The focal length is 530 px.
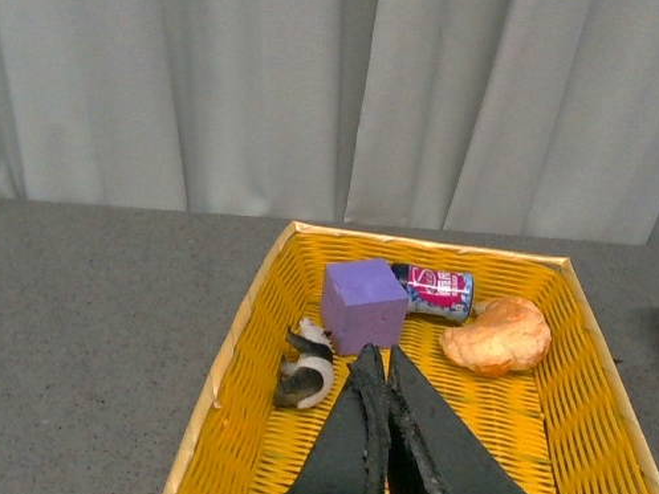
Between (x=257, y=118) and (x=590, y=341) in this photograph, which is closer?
(x=590, y=341)

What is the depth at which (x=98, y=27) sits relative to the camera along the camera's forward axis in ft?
1.79

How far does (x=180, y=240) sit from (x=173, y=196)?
0.07 m

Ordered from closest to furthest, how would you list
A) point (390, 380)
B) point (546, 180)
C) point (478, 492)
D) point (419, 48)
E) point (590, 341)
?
point (478, 492), point (390, 380), point (590, 341), point (419, 48), point (546, 180)

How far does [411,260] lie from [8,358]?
379 millimetres

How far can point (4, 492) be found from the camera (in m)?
0.35

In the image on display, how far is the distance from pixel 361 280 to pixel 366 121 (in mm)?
201

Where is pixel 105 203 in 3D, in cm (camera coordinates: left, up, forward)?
(28.3, 5.5, 66.6)

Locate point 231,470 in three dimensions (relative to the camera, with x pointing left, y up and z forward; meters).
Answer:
(0.064, -0.147, 0.339)

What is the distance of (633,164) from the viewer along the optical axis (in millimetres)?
615

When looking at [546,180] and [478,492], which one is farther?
[546,180]

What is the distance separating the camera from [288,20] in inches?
21.00

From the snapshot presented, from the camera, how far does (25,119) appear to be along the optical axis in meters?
0.61

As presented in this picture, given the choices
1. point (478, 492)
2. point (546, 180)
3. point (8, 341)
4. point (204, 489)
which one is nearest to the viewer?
point (478, 492)

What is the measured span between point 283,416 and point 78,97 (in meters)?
0.43

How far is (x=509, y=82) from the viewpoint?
0.55m

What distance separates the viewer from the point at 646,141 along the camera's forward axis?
596 mm

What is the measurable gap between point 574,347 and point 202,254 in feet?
1.27

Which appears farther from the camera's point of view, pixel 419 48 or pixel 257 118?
pixel 257 118

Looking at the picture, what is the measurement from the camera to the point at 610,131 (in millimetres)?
599

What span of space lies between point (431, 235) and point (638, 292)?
24.0 centimetres

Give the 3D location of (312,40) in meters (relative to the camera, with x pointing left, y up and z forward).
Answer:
(0.018, 0.209, 0.542)

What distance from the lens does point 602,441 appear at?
36.0 centimetres
